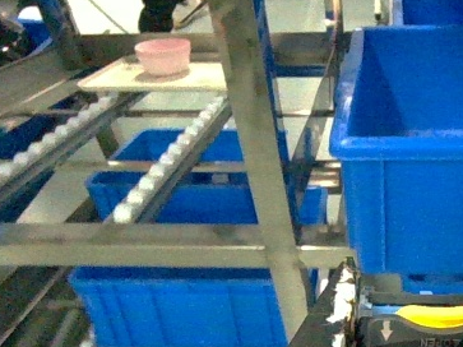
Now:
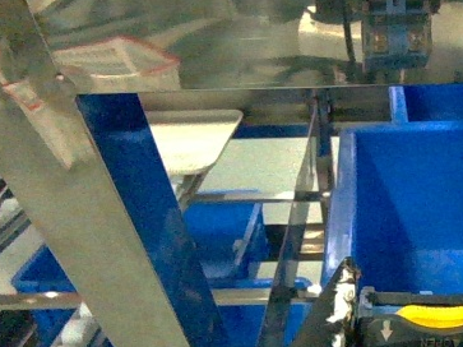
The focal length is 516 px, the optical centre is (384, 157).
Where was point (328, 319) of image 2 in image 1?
on the gripper
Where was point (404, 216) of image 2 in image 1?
[402, 100]
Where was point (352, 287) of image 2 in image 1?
on the gripper
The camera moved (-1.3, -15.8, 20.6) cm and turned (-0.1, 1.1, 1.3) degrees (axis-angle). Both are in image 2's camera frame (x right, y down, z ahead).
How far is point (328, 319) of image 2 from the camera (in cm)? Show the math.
Same point in image 1: it moves with the camera, so can't triangulate
Depth ≈ 7.5 cm
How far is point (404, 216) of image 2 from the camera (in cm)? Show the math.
Same point in image 1: (402, 100)
Lens distortion: small
With the camera's turn undone = (402, 100) rotated by (0.1, -1.1, -1.3) degrees = (391, 99)
Disparity in y = 99 − 216 = -117 px
Pixels from centre = 99 − 157 = -58 px
Depth = (focal length × move down − pixels from centre × move ahead) ÷ disparity = (516 × (-15.8) − (-58) × 20.6) ÷ (-117) = (-8152.8 − (-1194.8)) ÷ (-117) = -6958 ÷ (-117) = 59.5 cm
